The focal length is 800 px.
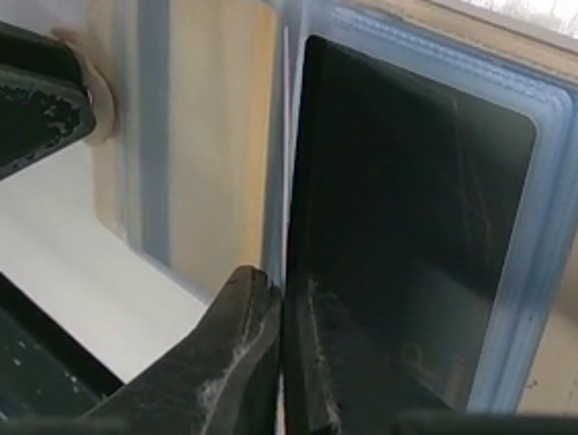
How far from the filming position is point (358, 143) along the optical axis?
17.1 cm

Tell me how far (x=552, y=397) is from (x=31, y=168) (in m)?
0.193

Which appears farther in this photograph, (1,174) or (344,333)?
(1,174)

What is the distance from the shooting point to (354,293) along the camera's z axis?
18.6 centimetres

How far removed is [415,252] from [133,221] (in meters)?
0.106

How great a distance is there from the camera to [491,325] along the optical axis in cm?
16.4

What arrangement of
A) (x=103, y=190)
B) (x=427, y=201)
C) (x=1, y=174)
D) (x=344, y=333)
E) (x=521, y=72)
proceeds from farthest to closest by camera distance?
(x=103, y=190) > (x=1, y=174) > (x=427, y=201) > (x=521, y=72) > (x=344, y=333)

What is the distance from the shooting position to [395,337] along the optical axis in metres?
0.182

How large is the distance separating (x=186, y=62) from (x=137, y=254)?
0.251ft

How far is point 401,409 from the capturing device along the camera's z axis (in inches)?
3.25

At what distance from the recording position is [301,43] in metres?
0.174

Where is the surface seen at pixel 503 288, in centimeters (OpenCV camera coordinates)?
(4.2, 1.4, 15.8)

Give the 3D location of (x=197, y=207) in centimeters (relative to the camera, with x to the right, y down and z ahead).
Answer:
(-2.5, -0.3, 22.0)

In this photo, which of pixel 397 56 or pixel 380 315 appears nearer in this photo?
pixel 397 56

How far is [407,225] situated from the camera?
0.554ft

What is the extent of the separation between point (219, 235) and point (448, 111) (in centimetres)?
8.6

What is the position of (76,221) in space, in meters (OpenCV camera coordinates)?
(-0.072, 0.001, 0.273)

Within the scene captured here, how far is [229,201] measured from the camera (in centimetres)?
21.0

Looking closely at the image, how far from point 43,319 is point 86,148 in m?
0.103

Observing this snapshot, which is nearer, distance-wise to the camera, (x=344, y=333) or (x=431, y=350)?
(x=344, y=333)

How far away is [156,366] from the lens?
0.316 feet

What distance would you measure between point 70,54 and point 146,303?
0.083 metres

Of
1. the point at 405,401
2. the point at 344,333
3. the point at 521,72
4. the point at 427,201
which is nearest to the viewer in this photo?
the point at 405,401
